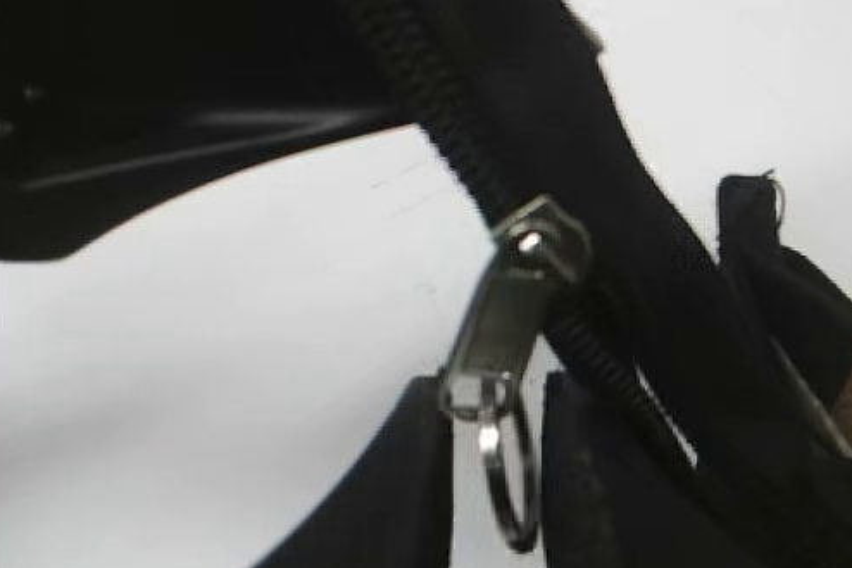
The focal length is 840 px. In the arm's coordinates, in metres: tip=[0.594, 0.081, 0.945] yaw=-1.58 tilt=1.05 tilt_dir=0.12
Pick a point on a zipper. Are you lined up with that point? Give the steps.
Zipper: at (514, 309)
Going straight down, the gripper lands at: (501, 446)
Offset right in the image ~ 0.007 m
Offset up in the image ~ 0.007 m
Image right, in the arm's axes = (cos(yaw), sin(yaw)) = (cos(-1.58), sin(-1.58)) = (-0.009, -1.000)
Image up, in the arm's axes = (-sin(yaw), cos(yaw)) = (1.000, -0.009)
Move = offset right * image right + offset up * image up = 0.007 * (-0.009, -1.000) + 0.007 * (1.000, -0.009) = (0.007, -0.007) m
Target = tip + move = (0.594, 0.081) + (0.007, -0.007) = (0.601, 0.074) m
Distance to move = sqrt(0.007**2 + (-0.007)**2) = 0.010 m
Lined up (within 0.02 m)? 0.010 < 0.02, so yes
